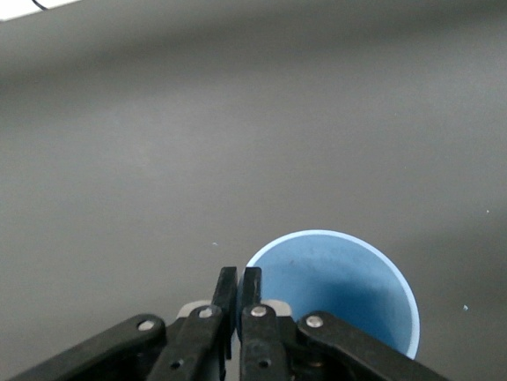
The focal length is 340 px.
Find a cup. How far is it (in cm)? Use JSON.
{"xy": [316, 270], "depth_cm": 20.1}
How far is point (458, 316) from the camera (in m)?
0.533
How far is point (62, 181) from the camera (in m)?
0.609
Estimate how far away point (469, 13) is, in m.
0.537
